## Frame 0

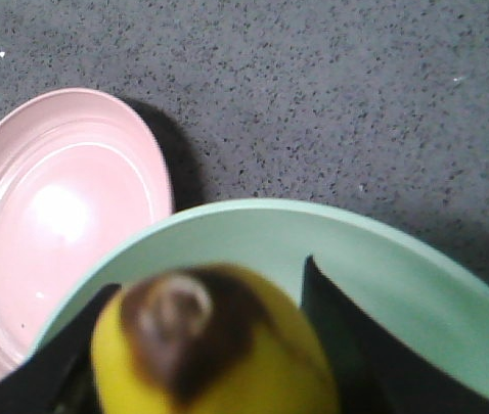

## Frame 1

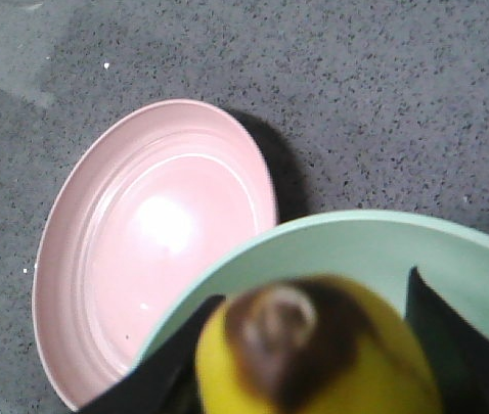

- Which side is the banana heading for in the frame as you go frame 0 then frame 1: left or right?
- Right
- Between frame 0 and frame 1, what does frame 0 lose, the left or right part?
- Left
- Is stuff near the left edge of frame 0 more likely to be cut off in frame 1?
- No
